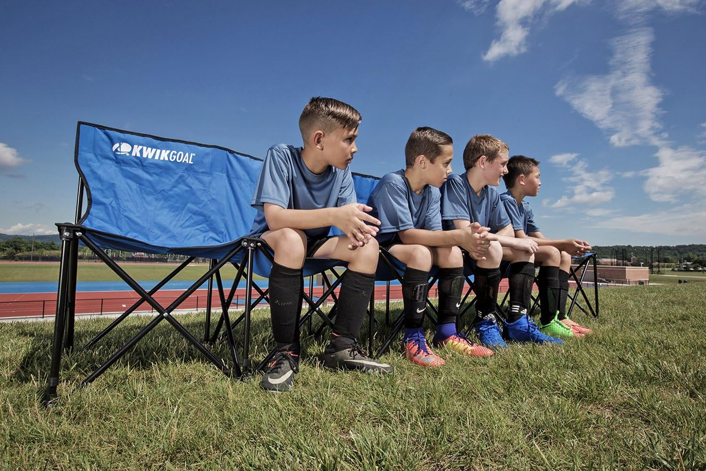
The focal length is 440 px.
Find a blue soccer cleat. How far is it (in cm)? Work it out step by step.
Position in the image: (527, 332)
Edge pixels: (502, 323), (562, 343)
Apparent span = √((562 − 502)² + (343 − 323)²) = 63 px
Physical span ≈ 28.1 cm
Distance = focal length × physical span / apparent span = 440 × 28.1 / 63 = 196.3 cm
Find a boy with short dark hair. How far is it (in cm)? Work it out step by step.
Position in the image: (306, 230)
Edge pixels: (291, 387), (316, 97)
Apparent span = √((316 − 291)² + (387 − 97)²) = 291 px
Physical span ≈ 97.1 cm
Distance = focal length × physical span / apparent span = 440 × 97.1 / 291 = 146.8 cm
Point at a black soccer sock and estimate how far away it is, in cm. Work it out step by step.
Position in the image: (285, 305)
Edge pixels: (283, 266), (286, 349)
Apparent span = √((286 − 283)² + (349 − 266)²) = 83 px
Physical span ≈ 26.3 cm
Distance = focal length × physical span / apparent span = 440 × 26.3 / 83 = 139.4 cm
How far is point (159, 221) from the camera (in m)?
1.767
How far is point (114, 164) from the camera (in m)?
1.696
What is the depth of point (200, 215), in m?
1.875
